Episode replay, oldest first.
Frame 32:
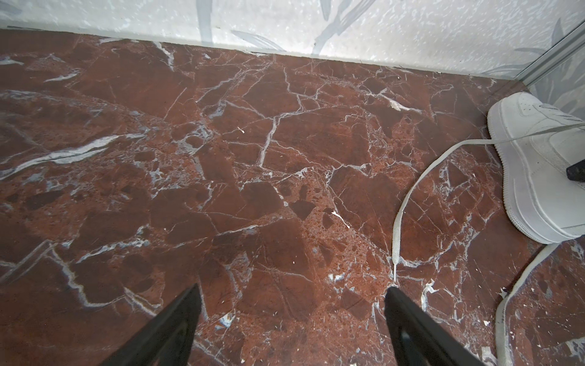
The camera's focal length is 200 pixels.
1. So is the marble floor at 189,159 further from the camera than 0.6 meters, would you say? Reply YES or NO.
NO
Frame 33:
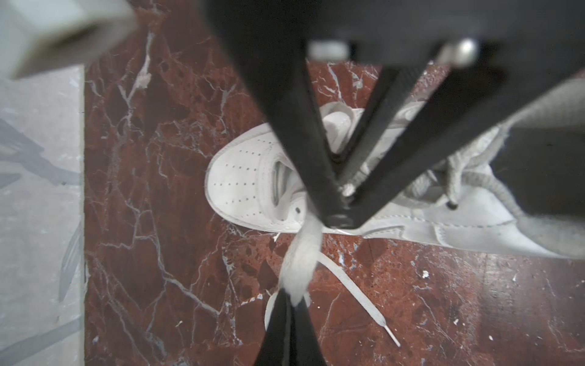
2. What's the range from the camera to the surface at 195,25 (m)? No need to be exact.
Around 0.23 meters.
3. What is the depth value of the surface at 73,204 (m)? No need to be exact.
I'd say 0.30 meters.
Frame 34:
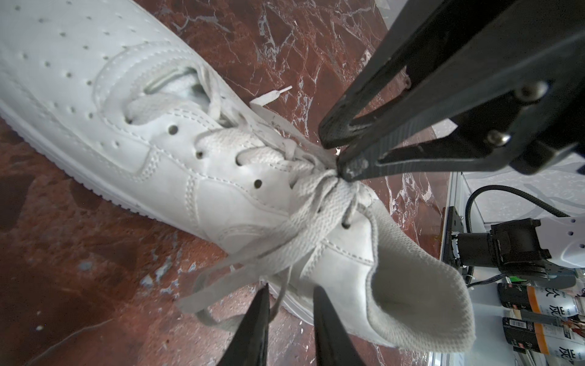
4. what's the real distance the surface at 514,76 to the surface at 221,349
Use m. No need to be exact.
~0.19 meters
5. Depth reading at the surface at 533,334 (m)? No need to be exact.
Roughly 0.54 meters from the viewpoint.
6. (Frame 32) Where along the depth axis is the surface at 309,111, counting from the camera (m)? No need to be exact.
About 0.32 meters from the camera.
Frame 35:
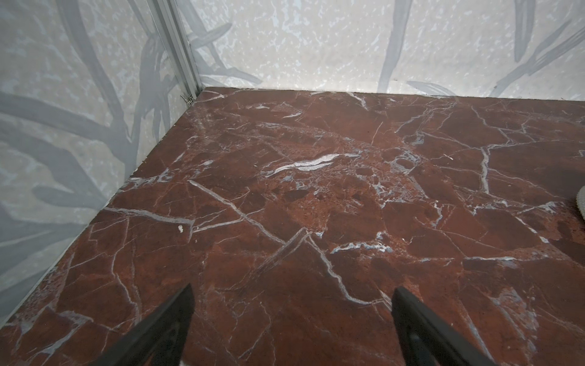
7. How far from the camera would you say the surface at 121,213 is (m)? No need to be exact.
Around 0.22 meters.
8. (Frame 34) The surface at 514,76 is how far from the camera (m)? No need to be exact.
Close to 0.06 meters.
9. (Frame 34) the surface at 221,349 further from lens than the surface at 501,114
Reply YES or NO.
YES
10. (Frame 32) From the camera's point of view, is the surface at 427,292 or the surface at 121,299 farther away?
The more distant is the surface at 427,292.
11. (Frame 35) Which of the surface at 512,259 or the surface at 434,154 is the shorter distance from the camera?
the surface at 512,259
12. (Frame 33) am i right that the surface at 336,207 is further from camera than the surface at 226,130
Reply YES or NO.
NO
